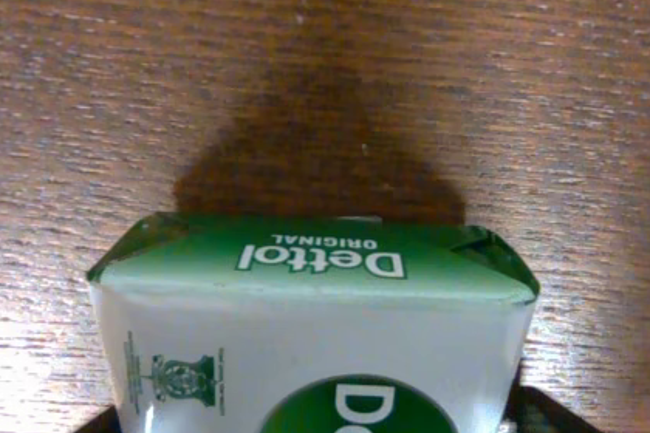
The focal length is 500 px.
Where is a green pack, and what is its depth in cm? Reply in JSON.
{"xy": [314, 336], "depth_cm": 5.9}
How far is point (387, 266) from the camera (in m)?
0.06
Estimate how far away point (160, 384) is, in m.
0.06
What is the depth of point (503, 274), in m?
0.06
